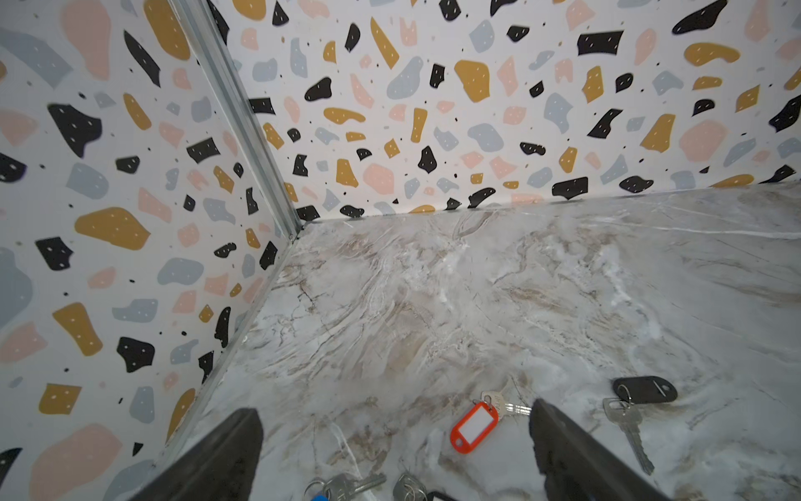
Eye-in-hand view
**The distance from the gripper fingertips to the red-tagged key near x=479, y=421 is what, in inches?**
About 7.4 inches

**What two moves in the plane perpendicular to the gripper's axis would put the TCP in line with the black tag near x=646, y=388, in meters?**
Right by 0.220 meters, then down by 0.117 meters

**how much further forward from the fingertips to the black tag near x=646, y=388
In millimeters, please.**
About 110 millimeters

